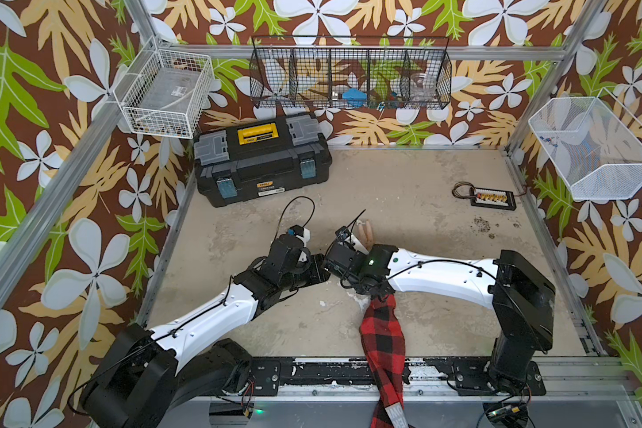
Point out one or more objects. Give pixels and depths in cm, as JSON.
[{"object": "black charging board yellow connectors", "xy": [485, 197], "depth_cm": 106.5}, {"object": "black wire basket back", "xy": [318, 71], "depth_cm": 100.3}, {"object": "blue object in basket", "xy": [356, 98], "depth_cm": 95.4}, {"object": "black plastic toolbox", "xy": [262, 158], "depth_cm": 97.0}, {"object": "red black wire loop", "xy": [472, 194], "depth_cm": 108.3}]
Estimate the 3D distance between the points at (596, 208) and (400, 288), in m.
0.640
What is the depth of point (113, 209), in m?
0.773
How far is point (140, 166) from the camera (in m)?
0.902
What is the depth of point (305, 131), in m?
1.023
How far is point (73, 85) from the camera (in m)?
0.660
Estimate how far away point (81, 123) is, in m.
0.679
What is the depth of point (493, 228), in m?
1.021
